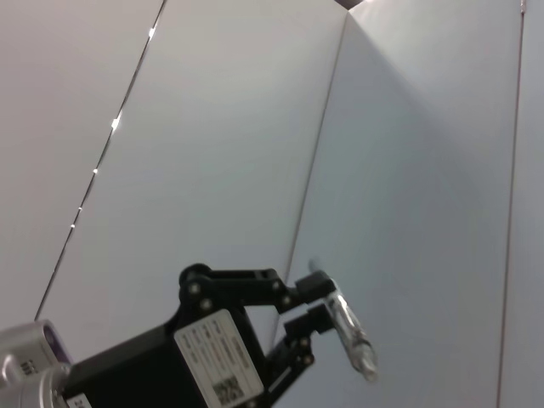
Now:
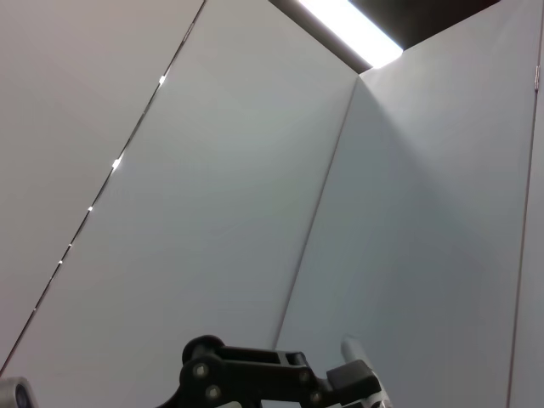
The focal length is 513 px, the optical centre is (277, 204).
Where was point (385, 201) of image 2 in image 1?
[381, 137]
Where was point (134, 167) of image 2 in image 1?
[133, 125]
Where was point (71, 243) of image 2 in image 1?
[81, 206]
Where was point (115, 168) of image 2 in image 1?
[114, 128]
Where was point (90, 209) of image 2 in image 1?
[95, 171]
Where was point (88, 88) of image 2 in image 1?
[79, 50]
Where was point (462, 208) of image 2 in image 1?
[455, 137]
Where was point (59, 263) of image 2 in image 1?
[73, 223]
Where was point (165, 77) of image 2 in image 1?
[154, 30]
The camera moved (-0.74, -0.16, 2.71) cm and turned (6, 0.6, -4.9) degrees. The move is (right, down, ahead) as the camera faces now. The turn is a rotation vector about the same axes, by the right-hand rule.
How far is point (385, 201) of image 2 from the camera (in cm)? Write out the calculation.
Match in image 1: (381, 137)
Lens distortion: small
With the camera's turn undone = (381, 137) rotated by (-6, -0.6, 4.9) degrees = (378, 200)
Disparity in x = 378 − 385 = -7 px, too small to triangulate
Depth by eye ≈ 87.3 cm
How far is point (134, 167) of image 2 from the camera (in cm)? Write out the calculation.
Match in image 1: (133, 125)
Lens distortion: small
With the camera's turn undone = (133, 125) rotated by (-6, -0.6, 4.9) degrees = (134, 167)
Disparity in x = 134 − 134 = 0 px, too small to triangulate
Depth by eye ≈ 84.3 cm
